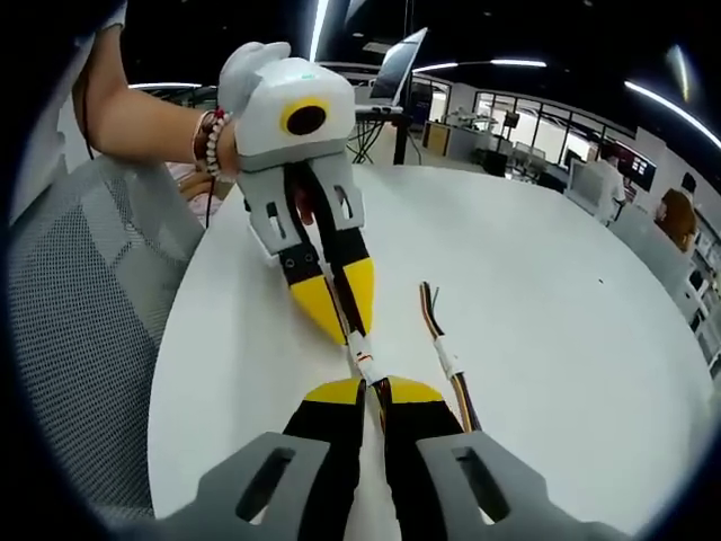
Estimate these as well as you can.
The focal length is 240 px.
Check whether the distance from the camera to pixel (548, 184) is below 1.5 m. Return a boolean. false
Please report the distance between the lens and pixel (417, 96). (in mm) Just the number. 4632
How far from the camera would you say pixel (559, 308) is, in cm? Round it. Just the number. 21
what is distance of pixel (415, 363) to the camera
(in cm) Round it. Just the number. 16
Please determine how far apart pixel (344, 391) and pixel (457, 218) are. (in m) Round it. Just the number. 0.33
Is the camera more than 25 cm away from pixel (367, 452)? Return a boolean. false
